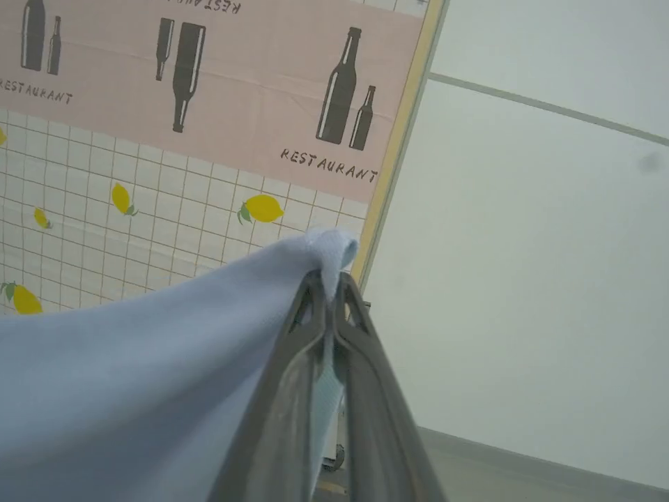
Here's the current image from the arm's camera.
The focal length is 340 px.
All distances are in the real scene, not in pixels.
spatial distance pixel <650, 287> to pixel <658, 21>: 21.3 inches.
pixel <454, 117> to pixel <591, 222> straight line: 14.4 inches.
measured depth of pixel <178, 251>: 26.2 inches.
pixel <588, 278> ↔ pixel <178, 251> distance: 34.3 inches.
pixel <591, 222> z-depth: 29.3 inches.
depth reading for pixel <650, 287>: 30.1 inches.
